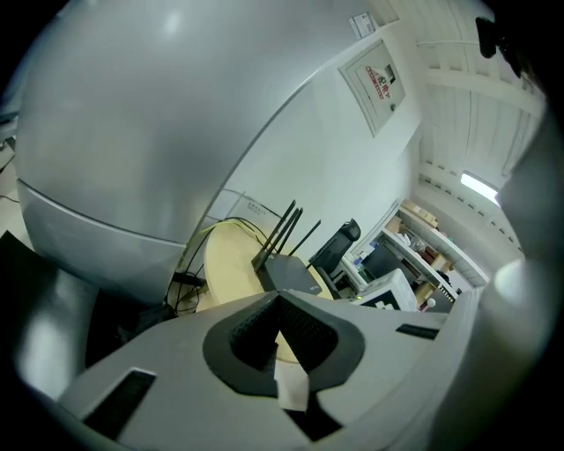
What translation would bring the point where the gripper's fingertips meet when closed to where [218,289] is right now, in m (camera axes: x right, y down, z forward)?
(-0.139, 0.088, 0.138)

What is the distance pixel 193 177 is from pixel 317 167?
63.3cm

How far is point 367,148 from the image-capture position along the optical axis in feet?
2.392

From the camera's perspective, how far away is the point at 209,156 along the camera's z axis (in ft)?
0.723

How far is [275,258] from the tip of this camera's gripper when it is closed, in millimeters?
322

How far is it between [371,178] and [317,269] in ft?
2.801

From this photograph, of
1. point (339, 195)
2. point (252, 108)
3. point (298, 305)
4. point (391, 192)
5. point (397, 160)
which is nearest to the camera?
point (298, 305)

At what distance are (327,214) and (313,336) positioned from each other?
929 mm

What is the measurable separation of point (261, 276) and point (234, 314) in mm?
301

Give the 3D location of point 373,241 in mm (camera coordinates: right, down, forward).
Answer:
(1477, 307, 1859)

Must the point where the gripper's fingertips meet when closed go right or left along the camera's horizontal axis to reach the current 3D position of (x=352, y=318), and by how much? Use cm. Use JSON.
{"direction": "right", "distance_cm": 3.1}

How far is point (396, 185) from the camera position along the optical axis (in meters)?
1.497

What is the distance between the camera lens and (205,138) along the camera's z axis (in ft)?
0.648

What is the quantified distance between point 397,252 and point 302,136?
2.524 metres

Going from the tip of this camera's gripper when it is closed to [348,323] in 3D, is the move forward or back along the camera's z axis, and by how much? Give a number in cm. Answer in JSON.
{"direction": "back", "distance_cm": 5.8}

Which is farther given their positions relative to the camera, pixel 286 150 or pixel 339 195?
pixel 339 195

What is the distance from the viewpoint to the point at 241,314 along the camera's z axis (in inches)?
2.68

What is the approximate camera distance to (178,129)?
162 millimetres

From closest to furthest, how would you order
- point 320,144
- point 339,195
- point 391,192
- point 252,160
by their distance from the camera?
point 252,160 → point 320,144 → point 339,195 → point 391,192

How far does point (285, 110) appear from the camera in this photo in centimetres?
47.4

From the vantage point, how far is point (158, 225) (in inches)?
9.38

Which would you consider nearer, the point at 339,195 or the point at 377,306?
the point at 377,306

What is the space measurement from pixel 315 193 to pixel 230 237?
22.45 inches

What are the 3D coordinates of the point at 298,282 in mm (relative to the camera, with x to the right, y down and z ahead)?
(57, 191, 400)

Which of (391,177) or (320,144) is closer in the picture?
(320,144)

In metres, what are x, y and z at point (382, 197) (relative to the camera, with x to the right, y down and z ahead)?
(1.353, -0.329, 1.489)

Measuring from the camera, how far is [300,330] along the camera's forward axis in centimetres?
7.3
